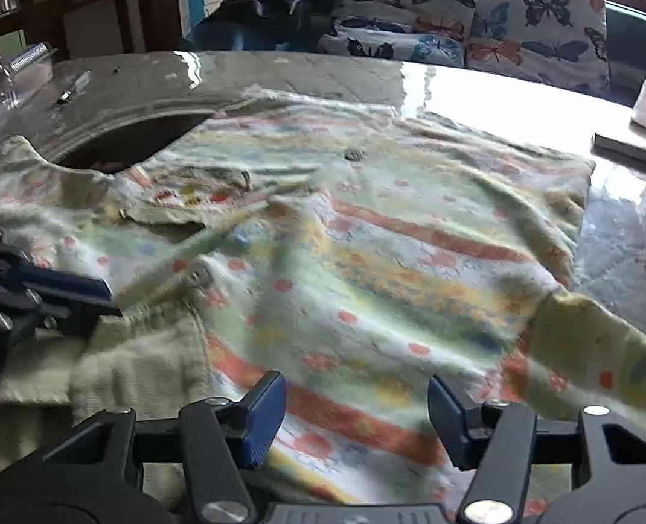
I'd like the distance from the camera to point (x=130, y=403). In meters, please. I'd estimate 0.167 m.
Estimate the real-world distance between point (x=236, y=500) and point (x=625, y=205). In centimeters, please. My estimate is 34.2 cm.
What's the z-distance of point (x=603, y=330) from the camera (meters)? It's 0.175 m away.
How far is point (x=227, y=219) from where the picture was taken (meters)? Around 0.259 m.
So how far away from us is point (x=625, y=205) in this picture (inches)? The camera is 11.2 in from point (x=625, y=205).
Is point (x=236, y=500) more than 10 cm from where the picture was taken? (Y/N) N
